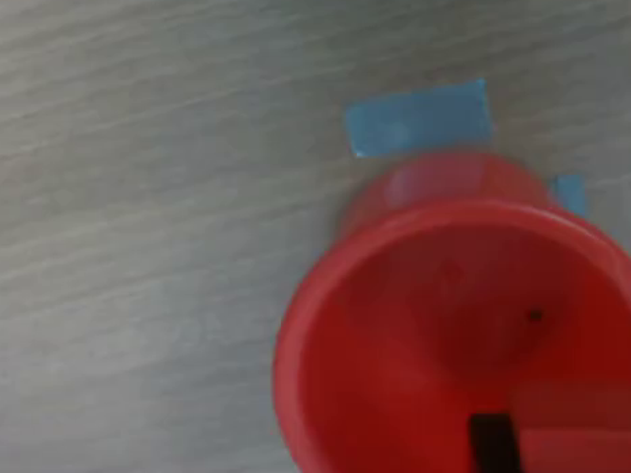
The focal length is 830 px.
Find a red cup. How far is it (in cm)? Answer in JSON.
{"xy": [460, 290], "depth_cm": 26.5}
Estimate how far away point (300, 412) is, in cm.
19.8
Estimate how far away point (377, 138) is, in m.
0.256
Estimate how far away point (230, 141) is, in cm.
25.6
